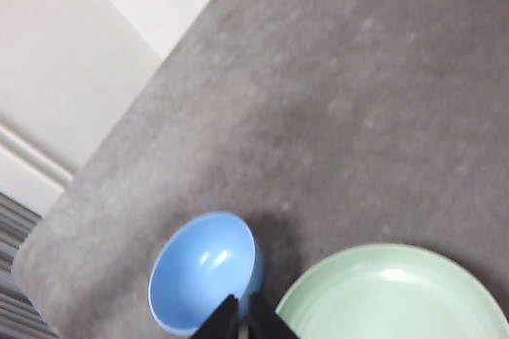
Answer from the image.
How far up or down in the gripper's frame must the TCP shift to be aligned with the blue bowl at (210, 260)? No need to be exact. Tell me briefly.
It's 179 mm down in the gripper's frame.
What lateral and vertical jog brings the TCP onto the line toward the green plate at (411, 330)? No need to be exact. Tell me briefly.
Just 139 mm to the right and 158 mm down.
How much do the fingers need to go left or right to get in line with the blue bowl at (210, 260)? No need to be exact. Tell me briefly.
Something like 37 mm to the left.
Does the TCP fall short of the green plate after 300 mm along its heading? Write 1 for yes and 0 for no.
0
